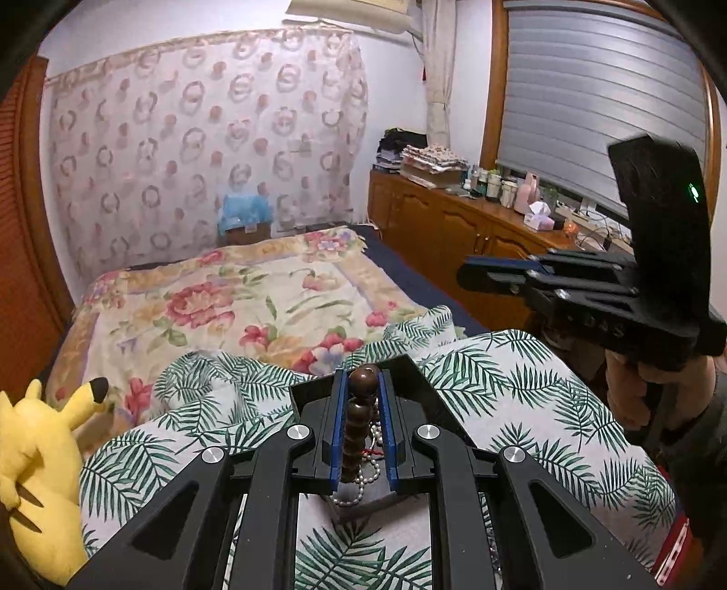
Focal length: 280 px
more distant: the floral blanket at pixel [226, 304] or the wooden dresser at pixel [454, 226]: the wooden dresser
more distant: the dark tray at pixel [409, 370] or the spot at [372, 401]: the dark tray at pixel [409, 370]
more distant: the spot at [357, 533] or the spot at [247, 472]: the spot at [357, 533]
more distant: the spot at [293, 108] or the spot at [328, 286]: the spot at [293, 108]
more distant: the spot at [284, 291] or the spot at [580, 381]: the spot at [284, 291]
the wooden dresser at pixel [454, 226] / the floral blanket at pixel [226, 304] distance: 122 cm
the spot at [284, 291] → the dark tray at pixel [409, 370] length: 77 cm
